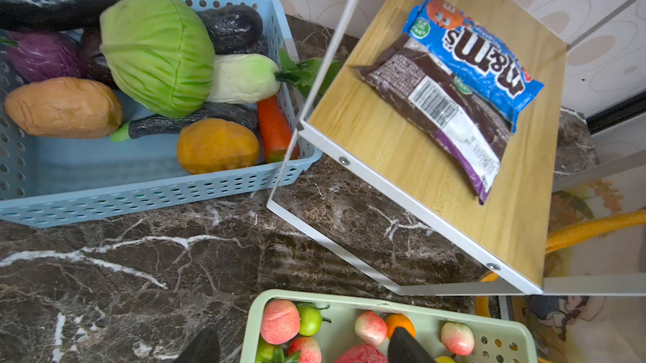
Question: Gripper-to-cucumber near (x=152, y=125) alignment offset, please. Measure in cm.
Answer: Move 16.2 cm to the left and 4.6 cm up to align with the cucumber near (x=152, y=125).

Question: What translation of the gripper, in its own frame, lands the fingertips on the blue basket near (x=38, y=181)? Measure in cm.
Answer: The move is 26.5 cm to the left, 0.2 cm up and 16.9 cm forward.

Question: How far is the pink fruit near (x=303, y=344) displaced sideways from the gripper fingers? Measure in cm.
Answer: Roughly 0.4 cm to the right for the pink fruit near (x=303, y=344).

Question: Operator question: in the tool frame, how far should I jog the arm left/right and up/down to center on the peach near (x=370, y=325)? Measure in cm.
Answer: The in-plane displacement from the gripper axis to the peach near (x=370, y=325) amounts to 7.7 cm to the right and 13.6 cm down.

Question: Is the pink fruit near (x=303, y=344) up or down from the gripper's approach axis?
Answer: In the end effector's frame, the vertical direction toward the pink fruit near (x=303, y=344) is down.

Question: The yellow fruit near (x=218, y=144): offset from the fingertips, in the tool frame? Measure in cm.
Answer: Measured from the fingertips in gripper coordinates, the yellow fruit near (x=218, y=144) lies 8.0 cm to the left, 3.5 cm up and 17.6 cm forward.

